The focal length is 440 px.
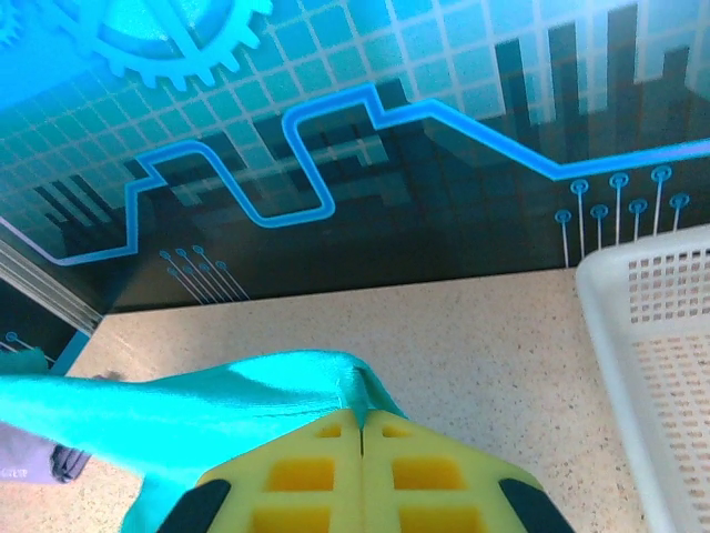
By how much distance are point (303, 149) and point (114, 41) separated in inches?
8.59

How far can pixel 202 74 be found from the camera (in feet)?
1.478

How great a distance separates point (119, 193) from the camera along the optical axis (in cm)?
61.7

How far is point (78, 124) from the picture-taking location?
1.759 feet

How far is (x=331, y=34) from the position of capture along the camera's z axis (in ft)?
1.291

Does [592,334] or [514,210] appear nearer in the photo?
[592,334]

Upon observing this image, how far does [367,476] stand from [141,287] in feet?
2.748

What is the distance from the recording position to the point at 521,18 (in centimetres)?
35.1

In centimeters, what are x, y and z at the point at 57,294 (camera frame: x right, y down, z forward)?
(-60.0, 4.8, 86.1)

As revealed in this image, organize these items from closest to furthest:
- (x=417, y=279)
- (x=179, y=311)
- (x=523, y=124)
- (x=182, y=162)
(x=523, y=124)
(x=182, y=162)
(x=417, y=279)
(x=179, y=311)

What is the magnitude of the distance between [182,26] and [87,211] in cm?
38.0

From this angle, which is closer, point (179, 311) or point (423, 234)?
point (423, 234)

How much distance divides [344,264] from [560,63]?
366 millimetres

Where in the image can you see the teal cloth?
(222, 404)

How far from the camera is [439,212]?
52.2 centimetres

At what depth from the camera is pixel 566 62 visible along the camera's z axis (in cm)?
36.9

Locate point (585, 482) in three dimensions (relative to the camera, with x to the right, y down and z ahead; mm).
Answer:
(206, 191, 388)

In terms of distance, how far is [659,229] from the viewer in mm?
474
